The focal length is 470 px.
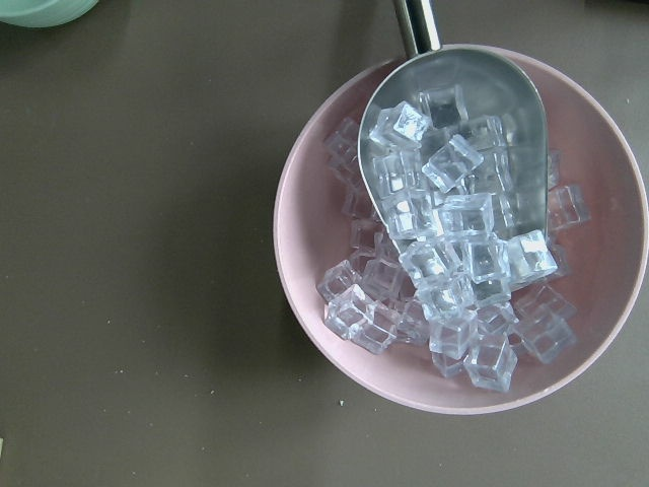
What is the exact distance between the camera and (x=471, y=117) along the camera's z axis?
10.21 inches

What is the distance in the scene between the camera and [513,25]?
0.349m

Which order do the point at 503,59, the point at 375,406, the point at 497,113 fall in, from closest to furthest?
the point at 503,59 → the point at 497,113 → the point at 375,406

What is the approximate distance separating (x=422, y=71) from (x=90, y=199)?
0.893 feet

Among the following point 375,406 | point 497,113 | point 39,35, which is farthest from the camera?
point 39,35

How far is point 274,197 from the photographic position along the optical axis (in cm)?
35.9

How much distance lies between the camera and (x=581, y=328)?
265 millimetres

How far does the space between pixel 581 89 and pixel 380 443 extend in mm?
268

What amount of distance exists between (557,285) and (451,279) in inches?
3.36

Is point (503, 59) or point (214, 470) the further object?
point (214, 470)

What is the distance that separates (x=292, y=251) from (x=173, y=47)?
208 millimetres

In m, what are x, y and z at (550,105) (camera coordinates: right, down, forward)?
(0.127, -0.077, 0.265)

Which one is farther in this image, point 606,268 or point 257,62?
point 257,62

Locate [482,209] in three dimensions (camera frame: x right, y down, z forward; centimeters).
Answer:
(8.1, -1.7, 24.2)

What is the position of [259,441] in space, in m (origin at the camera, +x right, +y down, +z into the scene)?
(-0.050, 0.151, 0.354)

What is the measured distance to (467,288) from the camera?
260mm

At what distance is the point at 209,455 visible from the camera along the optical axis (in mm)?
356

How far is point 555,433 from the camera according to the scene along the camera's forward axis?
338mm

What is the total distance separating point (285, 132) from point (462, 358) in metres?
0.207

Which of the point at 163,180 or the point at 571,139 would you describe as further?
the point at 163,180

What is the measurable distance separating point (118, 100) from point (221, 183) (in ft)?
0.350

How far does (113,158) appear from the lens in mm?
369

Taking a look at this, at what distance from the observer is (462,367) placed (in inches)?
10.73
